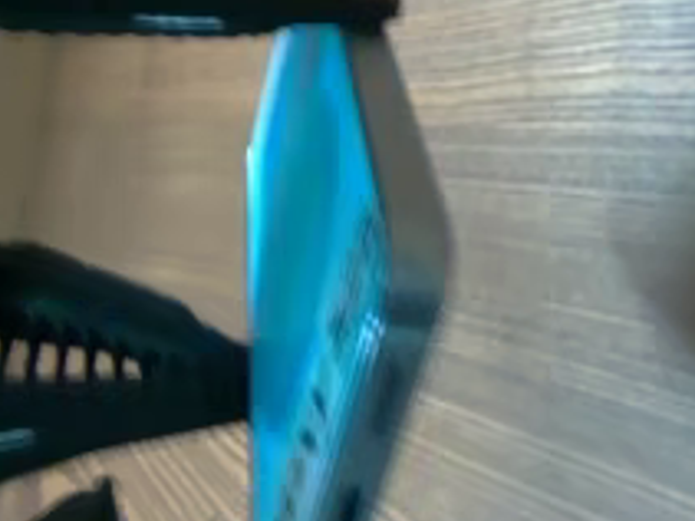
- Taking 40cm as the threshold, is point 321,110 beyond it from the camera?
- No.
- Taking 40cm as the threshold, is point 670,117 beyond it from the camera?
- No.
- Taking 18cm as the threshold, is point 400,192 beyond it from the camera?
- No.
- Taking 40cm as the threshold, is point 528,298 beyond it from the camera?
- No.
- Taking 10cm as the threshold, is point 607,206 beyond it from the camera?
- Yes.
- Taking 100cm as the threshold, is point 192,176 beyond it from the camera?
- No.
